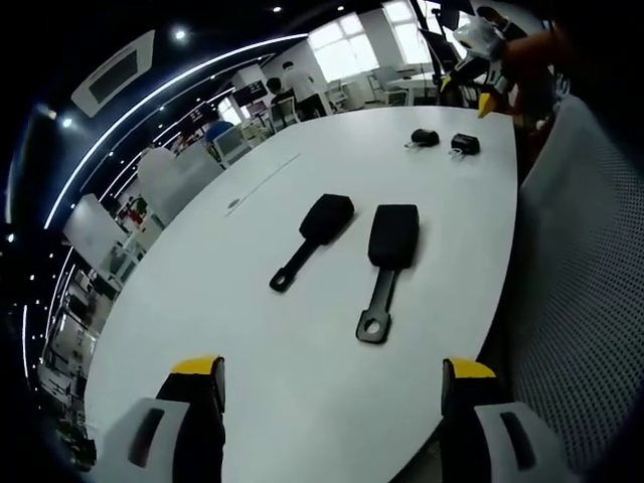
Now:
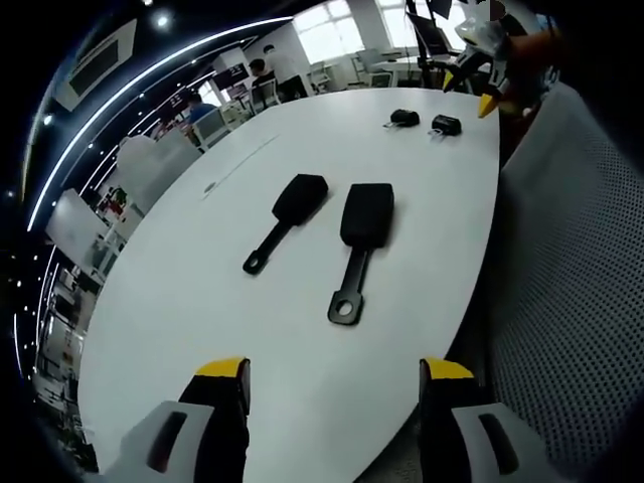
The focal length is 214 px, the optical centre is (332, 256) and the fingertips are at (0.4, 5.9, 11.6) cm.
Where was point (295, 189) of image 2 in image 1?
[321, 209]
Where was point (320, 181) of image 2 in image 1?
[346, 202]
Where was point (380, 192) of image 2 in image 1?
[406, 213]
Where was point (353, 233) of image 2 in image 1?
[380, 254]
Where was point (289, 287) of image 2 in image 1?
[316, 305]
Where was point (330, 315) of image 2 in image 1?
[358, 333]
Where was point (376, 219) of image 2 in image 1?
[402, 239]
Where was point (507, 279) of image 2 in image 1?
[527, 297]
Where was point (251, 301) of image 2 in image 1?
[276, 317]
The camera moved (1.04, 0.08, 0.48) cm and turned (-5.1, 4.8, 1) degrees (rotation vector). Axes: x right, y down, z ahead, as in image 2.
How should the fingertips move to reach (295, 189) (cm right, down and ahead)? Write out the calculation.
In image 1: (321, 209)
Lens distortion: small
Without the rotation = (321, 209) rotated by (5.1, -4.8, -1) degrees = (301, 188)
Disparity in x = 301 - 295 = 6 px, too small to triangulate
Estimated depth ~ 27.2 cm
Right of the camera ~ -4.9 cm
Down from the camera ~ -8.9 cm
From the fingertips = (right, down, depth) - fingertips = (-4.9, -8.9, 27.2) - (0.4, 5.9, 11.6) = (-5.3, -14.8, 15.6) cm
Between the fingers? no
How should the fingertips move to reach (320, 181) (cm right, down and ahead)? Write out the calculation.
In image 1: (346, 202)
Lens distortion: small
Without the rotation = (346, 202) rotated by (5.1, -4.8, -1) degrees = (327, 181)
Disparity in x = 327 - 320 = 7 px, too small to triangulate
Estimated depth ~ 27.3 cm
Right of the camera ~ -1.6 cm
Down from the camera ~ -10.0 cm
From the fingertips = (right, down, depth) - fingertips = (-1.6, -10.0, 27.3) - (0.4, 5.9, 11.6) = (-2.0, -15.9, 15.7) cm
Between the fingers? no
